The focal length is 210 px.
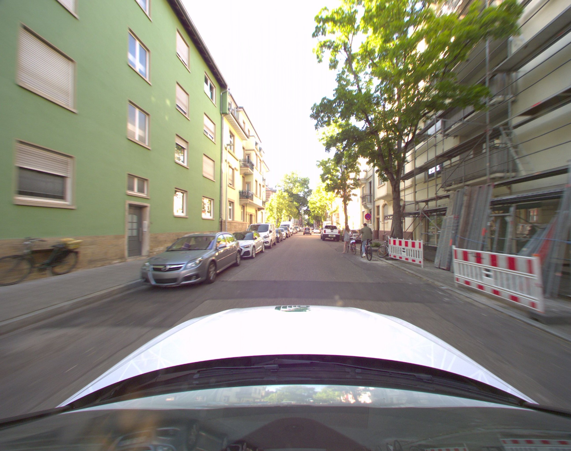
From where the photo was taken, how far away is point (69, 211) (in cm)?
656

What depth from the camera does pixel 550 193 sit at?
5.55m

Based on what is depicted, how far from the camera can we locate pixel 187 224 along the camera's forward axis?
13.0 meters

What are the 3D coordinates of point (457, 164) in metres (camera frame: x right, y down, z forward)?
(7.45, -2.61, 9.46)

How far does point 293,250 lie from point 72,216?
1058 cm

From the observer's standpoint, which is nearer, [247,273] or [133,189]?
[247,273]

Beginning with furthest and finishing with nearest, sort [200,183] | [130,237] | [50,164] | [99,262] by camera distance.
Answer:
[200,183], [130,237], [99,262], [50,164]

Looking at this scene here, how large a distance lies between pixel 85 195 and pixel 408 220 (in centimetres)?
1829

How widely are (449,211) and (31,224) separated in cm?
1353

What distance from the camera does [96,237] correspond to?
290 inches

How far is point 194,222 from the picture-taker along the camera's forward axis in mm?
13903

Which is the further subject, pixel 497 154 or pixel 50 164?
pixel 497 154

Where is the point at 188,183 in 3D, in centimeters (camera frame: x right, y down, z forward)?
(-621, -247, 1316)

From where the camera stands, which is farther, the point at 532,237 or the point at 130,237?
the point at 130,237

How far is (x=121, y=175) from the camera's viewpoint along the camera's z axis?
8.35 metres

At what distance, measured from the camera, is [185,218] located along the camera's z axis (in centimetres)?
1286

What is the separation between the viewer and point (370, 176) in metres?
25.8

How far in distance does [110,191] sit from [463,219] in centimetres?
1287

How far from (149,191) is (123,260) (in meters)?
3.26

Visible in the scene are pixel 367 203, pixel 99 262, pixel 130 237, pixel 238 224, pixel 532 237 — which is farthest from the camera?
pixel 367 203

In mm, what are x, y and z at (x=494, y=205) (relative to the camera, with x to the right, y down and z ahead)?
(8548, -769, 8893)

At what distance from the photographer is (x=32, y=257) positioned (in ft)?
18.1

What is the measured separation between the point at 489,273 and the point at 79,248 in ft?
36.0
